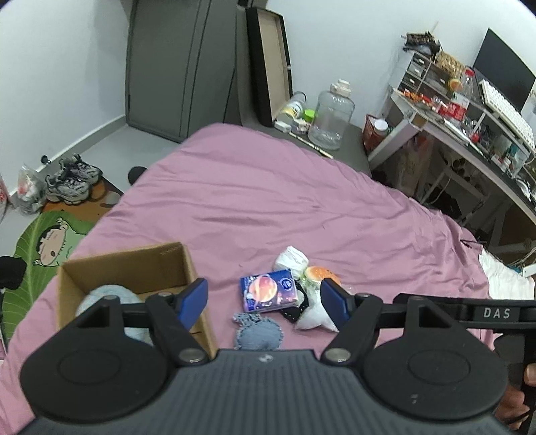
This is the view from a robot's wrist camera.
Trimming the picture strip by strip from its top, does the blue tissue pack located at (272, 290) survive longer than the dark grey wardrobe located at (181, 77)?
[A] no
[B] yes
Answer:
[B] yes
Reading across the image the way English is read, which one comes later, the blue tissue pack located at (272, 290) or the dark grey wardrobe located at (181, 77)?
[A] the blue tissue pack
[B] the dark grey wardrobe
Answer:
[A] the blue tissue pack
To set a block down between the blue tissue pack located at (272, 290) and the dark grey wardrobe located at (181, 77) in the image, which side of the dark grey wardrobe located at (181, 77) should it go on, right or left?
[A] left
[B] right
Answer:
[B] right
